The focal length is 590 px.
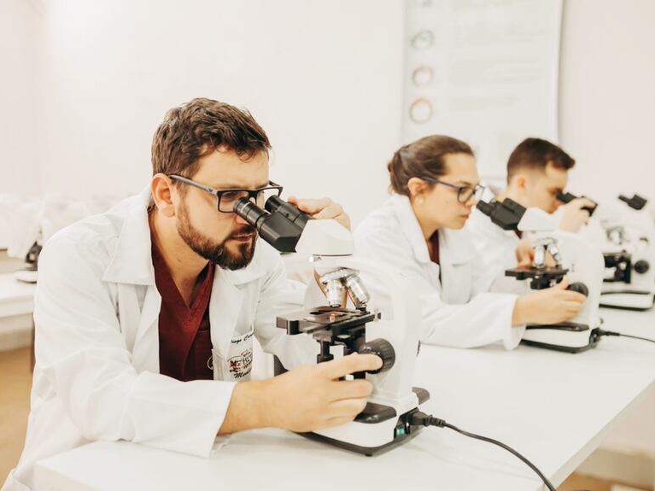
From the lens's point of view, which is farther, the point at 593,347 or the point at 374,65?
the point at 374,65

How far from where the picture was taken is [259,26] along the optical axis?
12.5 feet

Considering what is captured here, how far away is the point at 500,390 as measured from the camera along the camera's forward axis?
123 cm

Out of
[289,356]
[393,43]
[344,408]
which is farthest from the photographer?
[393,43]

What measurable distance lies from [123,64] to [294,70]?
5.57 ft

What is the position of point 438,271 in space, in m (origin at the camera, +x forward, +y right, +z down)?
(2.09, 0.40, 0.09)

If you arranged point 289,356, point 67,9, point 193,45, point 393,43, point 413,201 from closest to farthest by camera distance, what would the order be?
1. point 289,356
2. point 413,201
3. point 393,43
4. point 193,45
5. point 67,9

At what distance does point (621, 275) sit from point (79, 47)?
177 inches

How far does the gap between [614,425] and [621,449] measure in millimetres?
1834

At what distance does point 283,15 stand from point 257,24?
0.72ft

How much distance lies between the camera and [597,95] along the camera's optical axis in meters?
2.75

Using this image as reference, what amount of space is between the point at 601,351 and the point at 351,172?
7.04ft

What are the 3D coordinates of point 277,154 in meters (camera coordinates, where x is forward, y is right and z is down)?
(3.82, -0.33, -0.60)

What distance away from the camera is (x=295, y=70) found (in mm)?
3689

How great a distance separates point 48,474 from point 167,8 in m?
4.10

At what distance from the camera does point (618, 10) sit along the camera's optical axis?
2.67 metres

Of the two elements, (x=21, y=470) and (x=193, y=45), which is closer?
(x=21, y=470)

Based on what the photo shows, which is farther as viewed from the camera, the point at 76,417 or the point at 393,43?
the point at 393,43

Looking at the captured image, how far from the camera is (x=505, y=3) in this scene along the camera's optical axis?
2.90 metres

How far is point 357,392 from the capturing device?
0.91m

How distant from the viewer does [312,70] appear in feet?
11.9

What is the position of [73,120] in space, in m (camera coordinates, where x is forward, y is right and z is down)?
(5.02, -2.18, -1.07)

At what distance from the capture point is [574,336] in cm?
156
